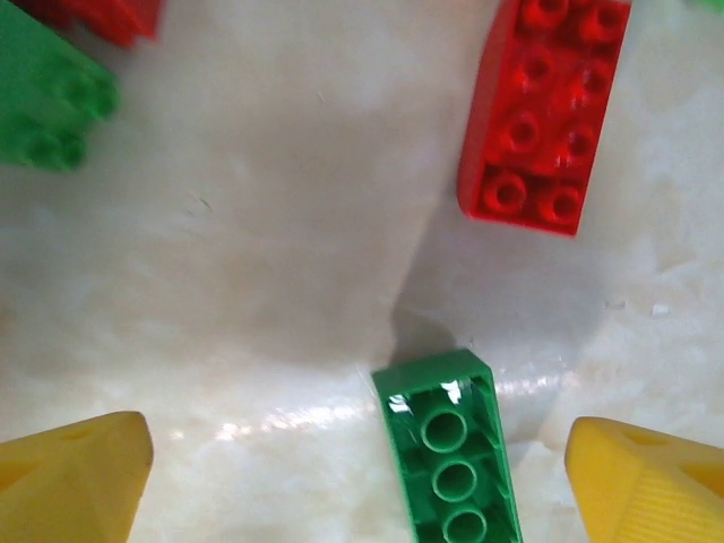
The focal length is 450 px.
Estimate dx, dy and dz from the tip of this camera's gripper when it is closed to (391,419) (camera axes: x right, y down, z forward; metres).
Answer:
(0.010, 0.008, 0.037)

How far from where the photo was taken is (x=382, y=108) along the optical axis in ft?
0.43

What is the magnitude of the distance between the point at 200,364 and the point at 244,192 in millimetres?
54

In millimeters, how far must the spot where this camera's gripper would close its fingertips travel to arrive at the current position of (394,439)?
37

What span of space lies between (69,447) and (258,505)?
0.282 ft

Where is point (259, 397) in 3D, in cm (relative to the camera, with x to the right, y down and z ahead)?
(-3.0, 3.8, 13.9)

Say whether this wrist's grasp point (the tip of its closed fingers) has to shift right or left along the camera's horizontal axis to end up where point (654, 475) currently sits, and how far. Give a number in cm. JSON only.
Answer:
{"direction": "right", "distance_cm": 4.6}

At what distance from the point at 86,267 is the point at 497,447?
0.13m

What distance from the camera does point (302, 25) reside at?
0.12m

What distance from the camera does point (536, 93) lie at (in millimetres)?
115

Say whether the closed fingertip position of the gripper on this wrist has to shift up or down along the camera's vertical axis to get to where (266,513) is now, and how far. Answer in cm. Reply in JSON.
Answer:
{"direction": "down", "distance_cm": 4.4}

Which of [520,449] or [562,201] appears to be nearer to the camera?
[562,201]

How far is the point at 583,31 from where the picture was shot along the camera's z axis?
11.4 centimetres

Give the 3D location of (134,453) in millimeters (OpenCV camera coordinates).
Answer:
(-44, 36, 88)

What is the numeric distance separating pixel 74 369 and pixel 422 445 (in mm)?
107

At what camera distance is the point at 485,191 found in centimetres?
11.9

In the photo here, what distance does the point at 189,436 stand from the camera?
0.14 metres

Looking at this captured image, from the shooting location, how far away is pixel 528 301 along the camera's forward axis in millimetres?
144

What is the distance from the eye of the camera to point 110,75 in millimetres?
116

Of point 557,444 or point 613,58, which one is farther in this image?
point 557,444

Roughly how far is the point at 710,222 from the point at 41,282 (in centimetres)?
21.1

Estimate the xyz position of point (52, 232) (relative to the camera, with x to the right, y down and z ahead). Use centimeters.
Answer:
(-8.7, -1.2, 12.7)

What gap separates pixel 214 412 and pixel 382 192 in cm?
8.6

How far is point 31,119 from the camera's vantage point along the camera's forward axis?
0.325ft

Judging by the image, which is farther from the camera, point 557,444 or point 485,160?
point 557,444
